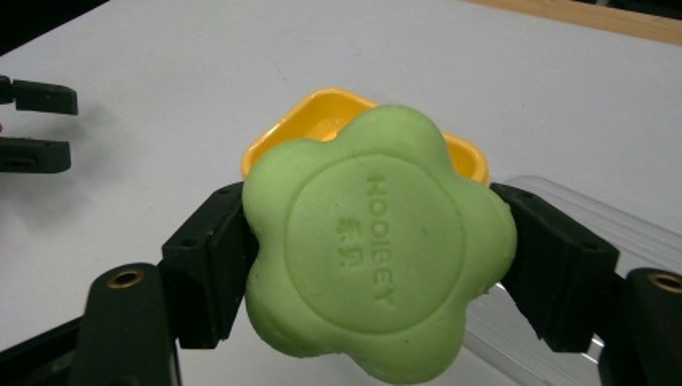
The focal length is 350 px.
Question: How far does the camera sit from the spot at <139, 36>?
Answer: 39.7 centimeters.

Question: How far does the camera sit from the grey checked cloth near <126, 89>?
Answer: I'd need a view that shows the grey checked cloth, and this one doesn't.

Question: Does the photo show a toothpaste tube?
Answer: No.

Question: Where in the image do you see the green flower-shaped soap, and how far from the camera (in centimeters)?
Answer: <378, 242>, 6.8 centimeters

